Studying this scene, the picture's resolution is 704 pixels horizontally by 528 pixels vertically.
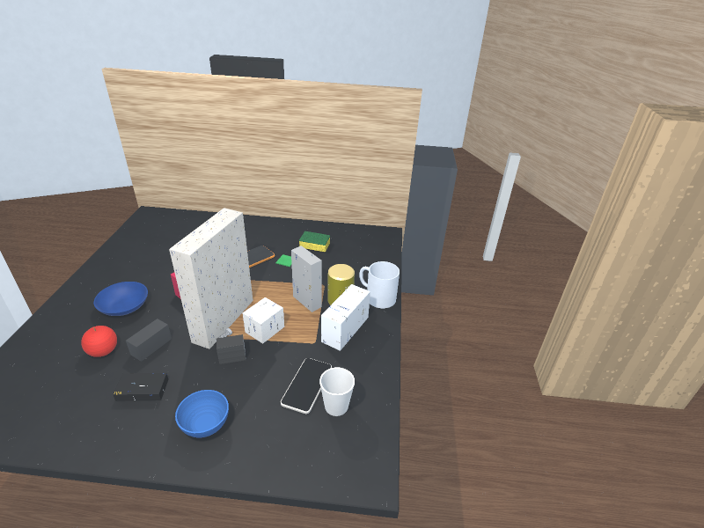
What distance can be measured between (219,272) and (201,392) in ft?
0.932

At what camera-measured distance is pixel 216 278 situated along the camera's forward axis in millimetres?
1096

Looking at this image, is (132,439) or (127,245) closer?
(132,439)

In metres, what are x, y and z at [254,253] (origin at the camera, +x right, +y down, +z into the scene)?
(-0.320, -0.036, 1.485)

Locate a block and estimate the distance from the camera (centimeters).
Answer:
(231,349), 108.8 centimeters

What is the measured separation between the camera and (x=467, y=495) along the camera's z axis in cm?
177.2

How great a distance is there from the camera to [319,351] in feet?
3.788

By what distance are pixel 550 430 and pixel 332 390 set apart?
144.2cm

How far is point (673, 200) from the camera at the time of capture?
5.075 ft

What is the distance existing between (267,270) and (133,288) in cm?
38.5

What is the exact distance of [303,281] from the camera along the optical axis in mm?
1243

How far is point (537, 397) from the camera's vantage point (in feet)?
7.121

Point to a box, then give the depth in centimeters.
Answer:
[306,278], 122.2 centimeters

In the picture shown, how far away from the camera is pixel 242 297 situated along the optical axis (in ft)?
4.067

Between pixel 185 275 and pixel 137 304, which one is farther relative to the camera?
pixel 137 304

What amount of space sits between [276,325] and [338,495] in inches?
18.31

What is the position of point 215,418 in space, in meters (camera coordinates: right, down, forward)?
(-0.297, 0.335, 0.979)

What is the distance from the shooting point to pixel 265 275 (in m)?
1.405

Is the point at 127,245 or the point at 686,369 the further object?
the point at 686,369
